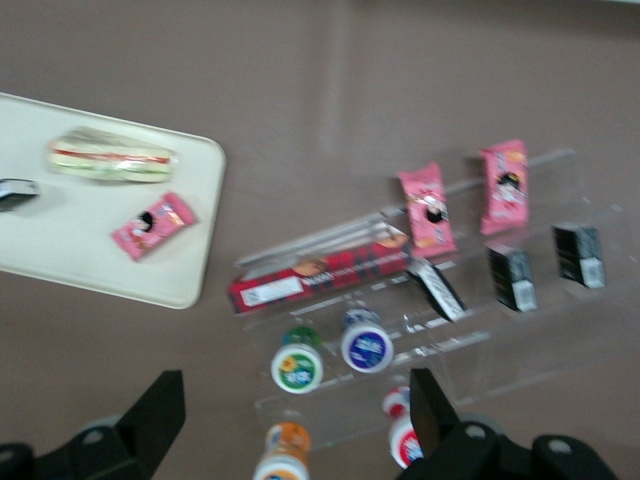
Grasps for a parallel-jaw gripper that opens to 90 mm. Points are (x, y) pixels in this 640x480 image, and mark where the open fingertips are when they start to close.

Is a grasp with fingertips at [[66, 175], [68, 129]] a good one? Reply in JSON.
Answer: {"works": true}

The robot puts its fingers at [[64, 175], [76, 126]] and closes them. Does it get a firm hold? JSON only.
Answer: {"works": true}

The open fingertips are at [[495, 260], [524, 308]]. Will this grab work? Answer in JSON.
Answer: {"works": false, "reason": "finger_hits_object"}

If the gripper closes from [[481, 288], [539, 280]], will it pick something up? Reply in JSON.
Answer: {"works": true}

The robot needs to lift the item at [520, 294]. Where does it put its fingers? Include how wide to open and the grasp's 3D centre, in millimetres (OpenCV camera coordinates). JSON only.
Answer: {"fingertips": [[483, 291], [535, 272]], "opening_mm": 68, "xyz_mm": [231, 52, 478]}

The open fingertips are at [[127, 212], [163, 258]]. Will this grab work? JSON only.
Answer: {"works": true}

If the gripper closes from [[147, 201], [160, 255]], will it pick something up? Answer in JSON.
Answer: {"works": true}

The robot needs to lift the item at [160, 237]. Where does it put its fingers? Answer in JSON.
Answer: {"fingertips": [[144, 207], [172, 245]]}

